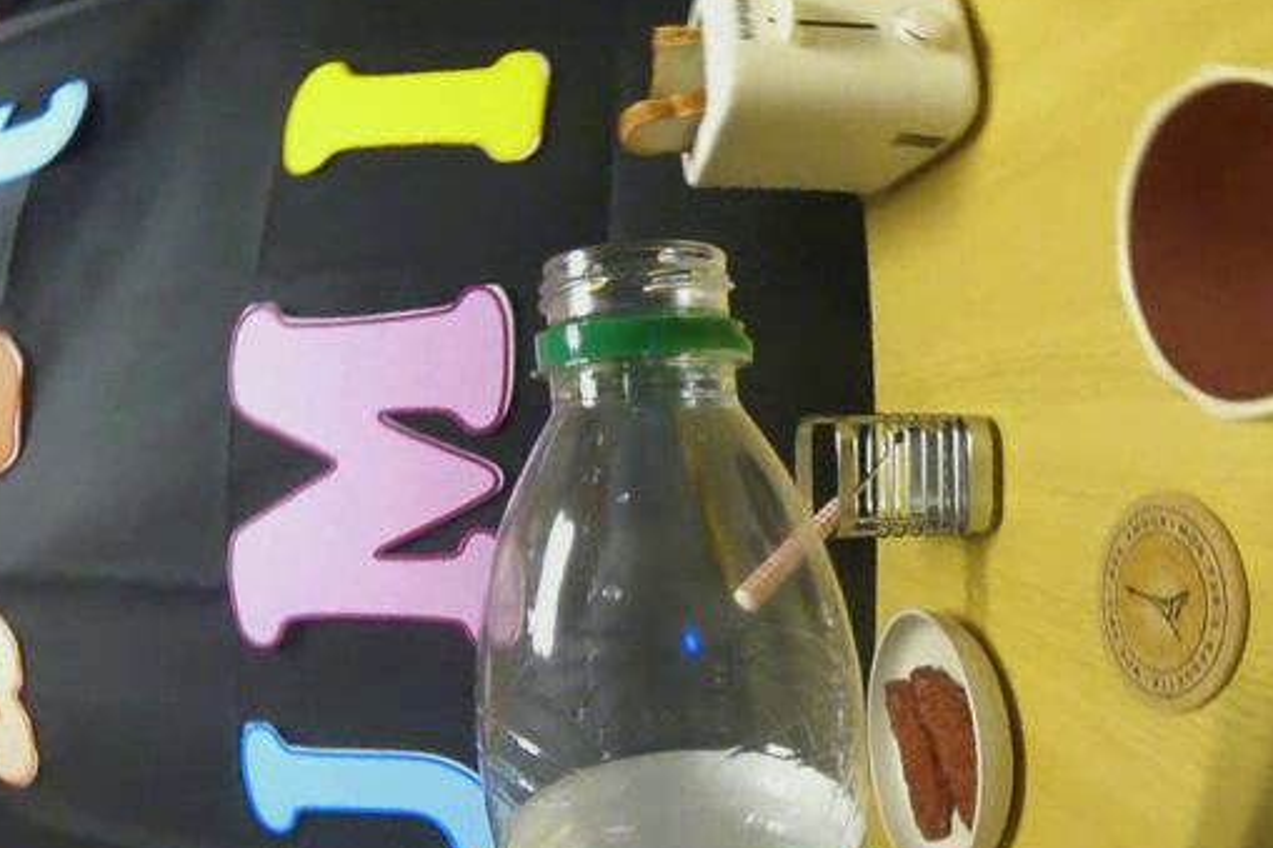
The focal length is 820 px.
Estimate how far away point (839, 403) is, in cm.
68.5
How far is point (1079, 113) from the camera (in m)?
0.340
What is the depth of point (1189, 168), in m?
0.149
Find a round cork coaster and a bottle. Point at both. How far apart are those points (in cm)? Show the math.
Round cork coaster: pixel (1174, 571), depth ≈ 29.1 cm
Bottle: pixel (664, 689), depth ≈ 10.3 cm
Offset across the image ≈ 19.4 cm
Depth offset = 29.1 - 10.3 = 18.8 cm
Total distance = √(offset across the image² + depth offset²) = √(19.4² + 18.8²) = 27.0 cm
